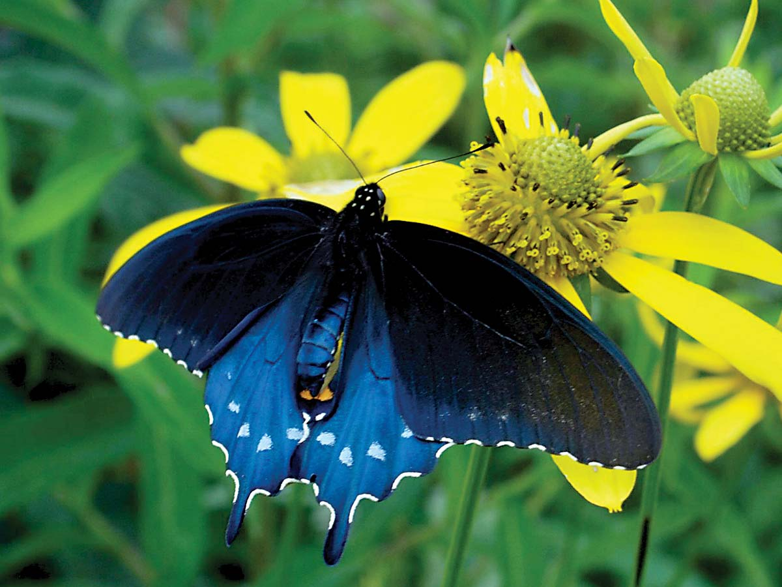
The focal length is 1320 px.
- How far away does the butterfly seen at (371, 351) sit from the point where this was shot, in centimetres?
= 18.5
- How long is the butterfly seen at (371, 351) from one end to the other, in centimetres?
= 7.9
